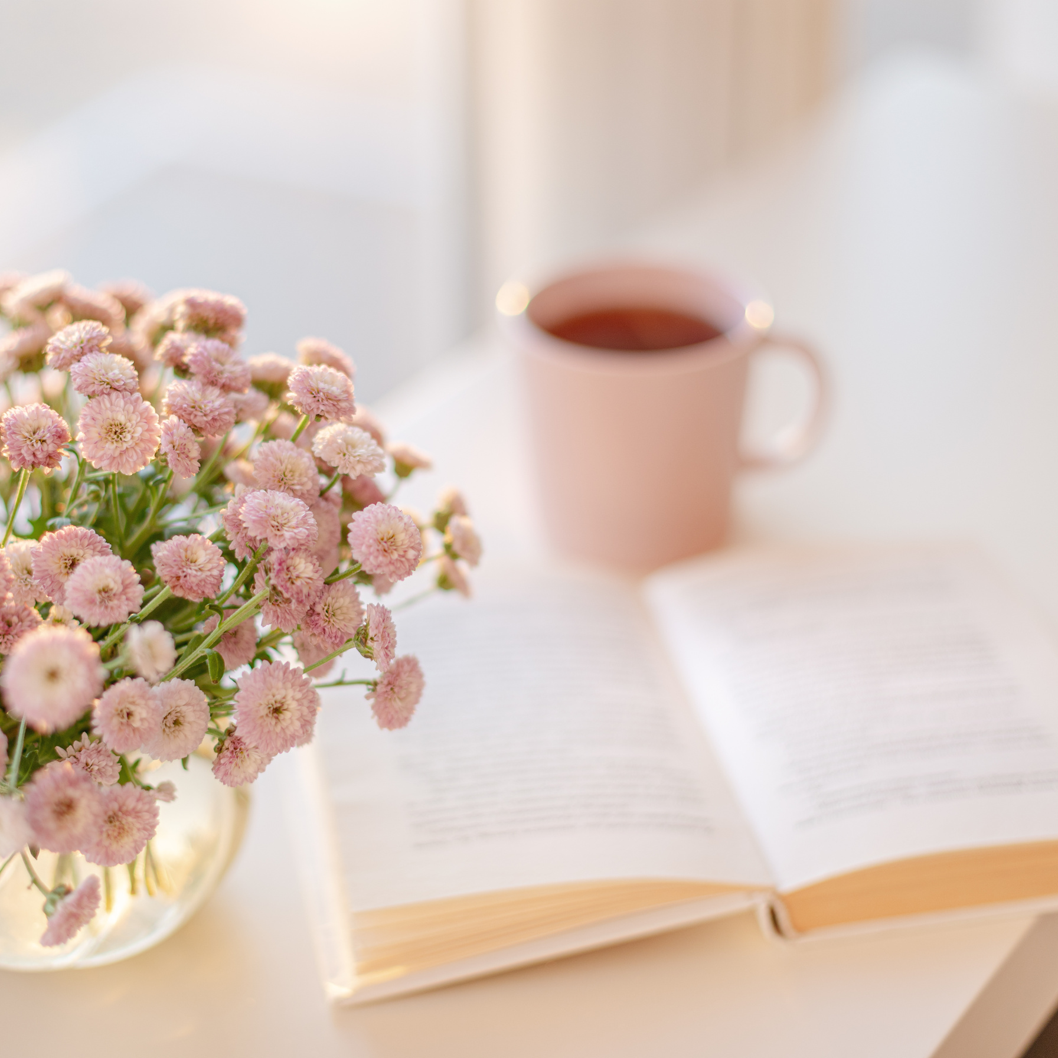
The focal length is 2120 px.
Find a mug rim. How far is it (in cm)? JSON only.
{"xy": [650, 359], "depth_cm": 69.7}
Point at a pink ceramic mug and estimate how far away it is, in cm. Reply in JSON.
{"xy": [646, 410], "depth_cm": 69.6}
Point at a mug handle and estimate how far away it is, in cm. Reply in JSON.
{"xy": [801, 425], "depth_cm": 74.8}
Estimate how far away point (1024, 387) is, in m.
0.820
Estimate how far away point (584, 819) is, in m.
0.601
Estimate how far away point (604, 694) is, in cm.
64.8
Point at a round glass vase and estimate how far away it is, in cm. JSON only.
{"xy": [130, 890], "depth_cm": 56.3}
